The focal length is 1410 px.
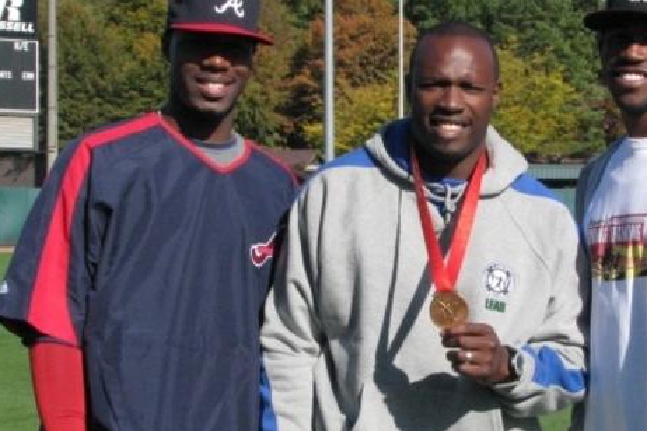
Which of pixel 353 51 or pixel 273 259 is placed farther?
pixel 353 51

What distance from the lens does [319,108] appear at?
201ft

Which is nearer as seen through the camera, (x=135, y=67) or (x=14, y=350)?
(x=14, y=350)

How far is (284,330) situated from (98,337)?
1.60ft

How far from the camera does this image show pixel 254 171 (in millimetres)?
3937

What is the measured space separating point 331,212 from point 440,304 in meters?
0.43

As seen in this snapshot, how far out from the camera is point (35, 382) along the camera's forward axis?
363 centimetres

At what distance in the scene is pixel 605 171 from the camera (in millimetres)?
4126

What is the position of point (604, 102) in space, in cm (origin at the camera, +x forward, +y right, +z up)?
(6244, 1253, 504)

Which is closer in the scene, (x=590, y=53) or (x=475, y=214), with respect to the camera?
(x=475, y=214)

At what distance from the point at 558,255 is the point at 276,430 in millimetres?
890

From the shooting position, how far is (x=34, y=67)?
113 ft

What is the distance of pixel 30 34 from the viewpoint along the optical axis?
34.1 m

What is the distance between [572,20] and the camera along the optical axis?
68.3 meters

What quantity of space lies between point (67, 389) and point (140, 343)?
22cm

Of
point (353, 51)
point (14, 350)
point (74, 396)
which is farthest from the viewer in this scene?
point (353, 51)

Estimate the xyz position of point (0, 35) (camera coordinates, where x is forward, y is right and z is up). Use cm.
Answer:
(3378, -764, 426)

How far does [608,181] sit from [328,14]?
74.8 feet

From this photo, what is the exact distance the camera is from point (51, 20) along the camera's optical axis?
128 ft

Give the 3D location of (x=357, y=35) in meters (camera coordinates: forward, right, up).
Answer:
(61.97, 1.51, 7.91)

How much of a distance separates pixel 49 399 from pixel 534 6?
66.0 m

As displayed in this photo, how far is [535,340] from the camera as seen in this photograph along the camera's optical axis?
3769 millimetres

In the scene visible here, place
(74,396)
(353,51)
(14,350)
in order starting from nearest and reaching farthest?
(74,396), (14,350), (353,51)
